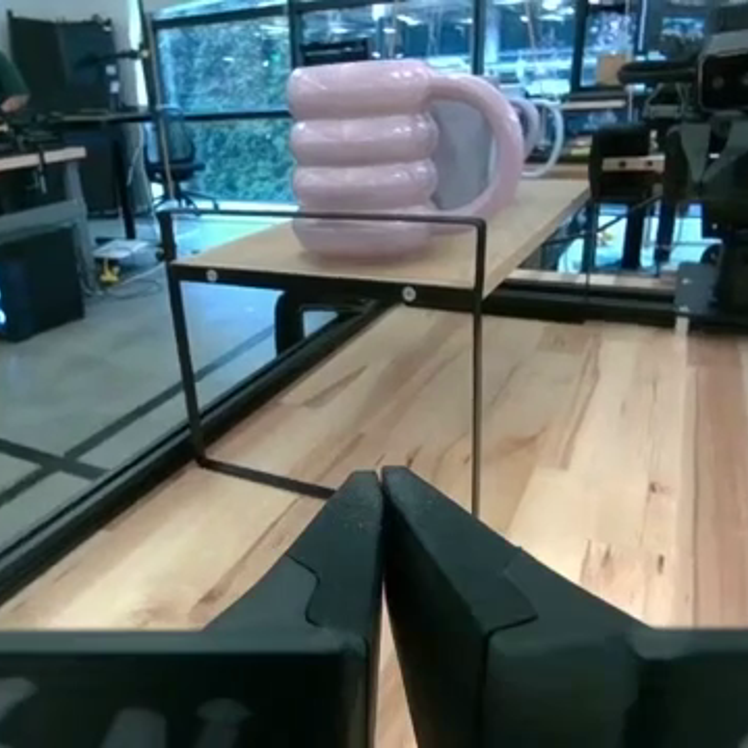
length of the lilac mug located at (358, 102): 12.7 centimetres
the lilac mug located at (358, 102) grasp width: 7.9 centimetres
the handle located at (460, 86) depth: 35.9 centimetres
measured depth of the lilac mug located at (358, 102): 37.0 centimetres
